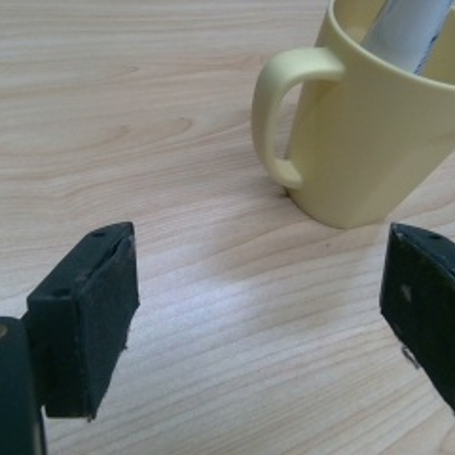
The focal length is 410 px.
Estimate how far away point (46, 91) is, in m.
0.26
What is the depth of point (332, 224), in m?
0.23
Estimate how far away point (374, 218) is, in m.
0.24
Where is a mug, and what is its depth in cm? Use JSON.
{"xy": [385, 118], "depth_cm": 17.0}
